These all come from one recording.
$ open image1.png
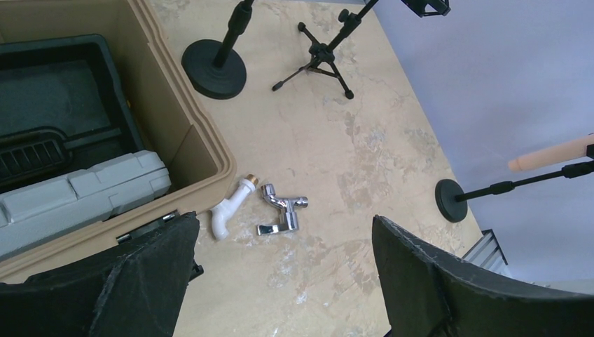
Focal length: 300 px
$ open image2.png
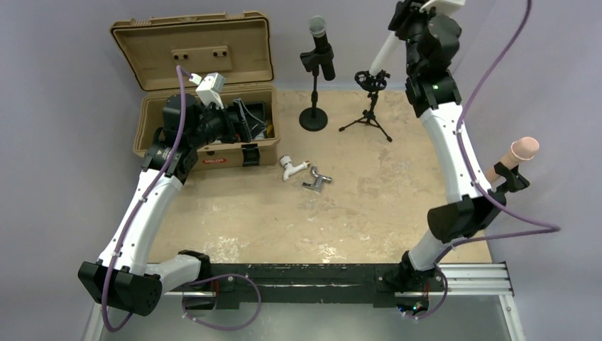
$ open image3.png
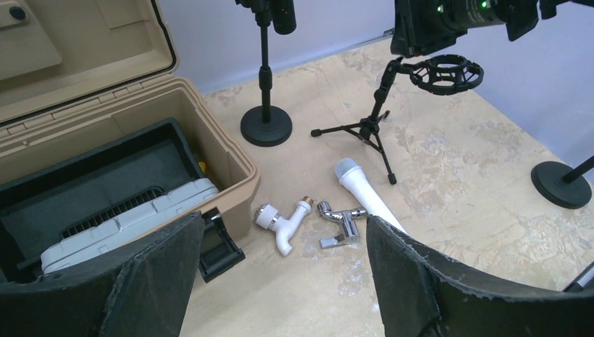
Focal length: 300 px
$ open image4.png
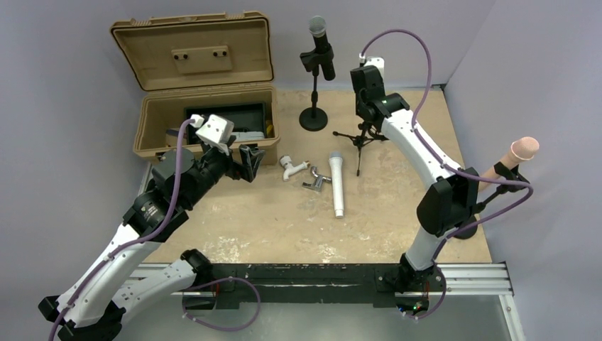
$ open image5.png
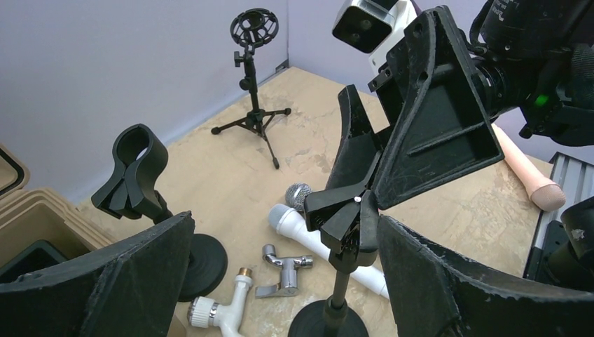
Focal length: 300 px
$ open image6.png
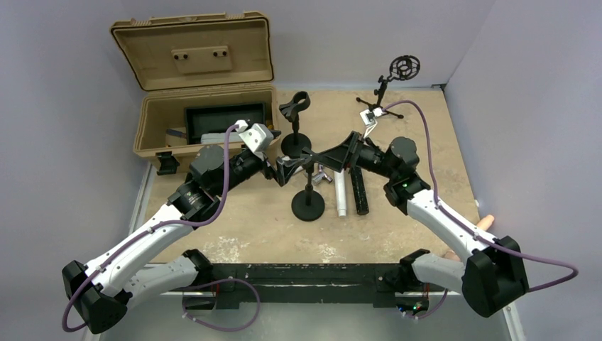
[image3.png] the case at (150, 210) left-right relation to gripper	Left.
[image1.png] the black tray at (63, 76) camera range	328mm.
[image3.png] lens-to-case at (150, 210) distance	359mm.
